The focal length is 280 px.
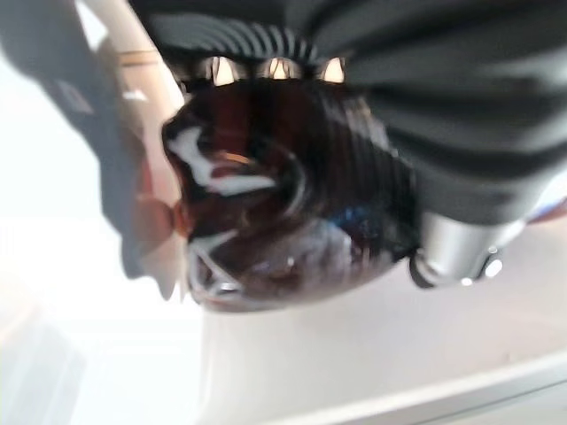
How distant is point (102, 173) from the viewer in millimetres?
113

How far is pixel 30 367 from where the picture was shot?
10.7cm

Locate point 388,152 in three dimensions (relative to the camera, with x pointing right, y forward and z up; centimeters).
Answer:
(3.0, 8.6, 2.4)

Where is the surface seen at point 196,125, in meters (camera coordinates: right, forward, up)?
(-0.027, 0.080, 0.030)

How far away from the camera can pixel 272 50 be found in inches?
2.83

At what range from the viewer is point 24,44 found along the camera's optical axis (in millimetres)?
83

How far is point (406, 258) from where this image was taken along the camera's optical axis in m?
0.101

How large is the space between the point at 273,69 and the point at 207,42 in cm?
2.2

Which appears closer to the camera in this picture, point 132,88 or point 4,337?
point 4,337

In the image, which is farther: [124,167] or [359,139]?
[124,167]

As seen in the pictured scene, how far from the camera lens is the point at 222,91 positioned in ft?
0.259

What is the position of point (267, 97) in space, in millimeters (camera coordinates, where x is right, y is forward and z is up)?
(-6, 80, 38)

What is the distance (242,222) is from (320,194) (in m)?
0.025

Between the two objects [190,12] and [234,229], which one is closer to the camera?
[190,12]

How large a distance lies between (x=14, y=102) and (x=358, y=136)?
0.106m

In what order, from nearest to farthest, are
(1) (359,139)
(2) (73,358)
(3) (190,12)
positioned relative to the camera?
(3) (190,12)
(1) (359,139)
(2) (73,358)

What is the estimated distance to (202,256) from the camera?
8.6 cm

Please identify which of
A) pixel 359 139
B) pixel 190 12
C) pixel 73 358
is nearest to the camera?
pixel 190 12

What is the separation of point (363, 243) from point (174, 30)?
0.079m

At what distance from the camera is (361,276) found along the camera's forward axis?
0.317ft

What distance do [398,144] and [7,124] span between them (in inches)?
4.48

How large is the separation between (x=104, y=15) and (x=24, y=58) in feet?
0.154

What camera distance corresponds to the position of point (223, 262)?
87mm
